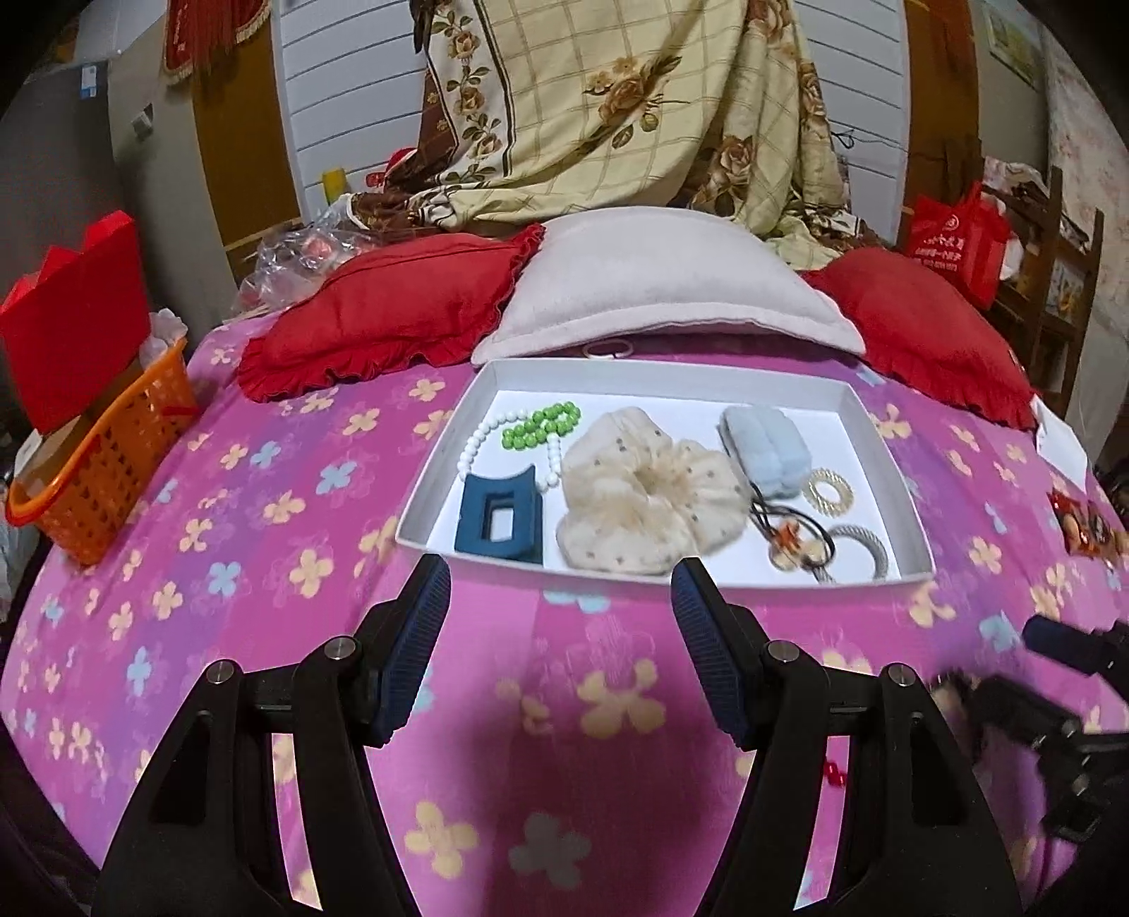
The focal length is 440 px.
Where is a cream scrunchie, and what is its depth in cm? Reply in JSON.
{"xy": [653, 501], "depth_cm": 25.7}
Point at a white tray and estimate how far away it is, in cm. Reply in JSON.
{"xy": [684, 399], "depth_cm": 38.0}
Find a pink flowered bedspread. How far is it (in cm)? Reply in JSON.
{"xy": [562, 772], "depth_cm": 17.3}
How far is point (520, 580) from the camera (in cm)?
24.3
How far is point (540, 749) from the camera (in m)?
0.182
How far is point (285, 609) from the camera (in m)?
0.244
